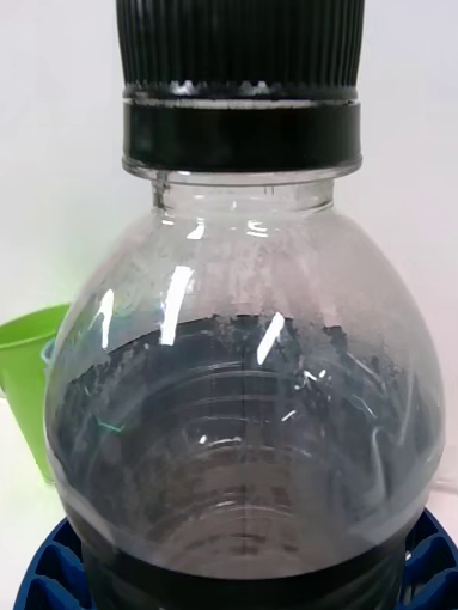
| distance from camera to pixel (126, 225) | 60.9 centimeters |
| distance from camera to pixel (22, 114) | 64.8 centimeters |
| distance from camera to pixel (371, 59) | 38.0 centimeters |
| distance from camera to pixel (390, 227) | 41.8 centimeters |
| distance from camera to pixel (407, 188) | 39.8 centimeters |
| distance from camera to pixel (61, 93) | 59.3 centimeters |
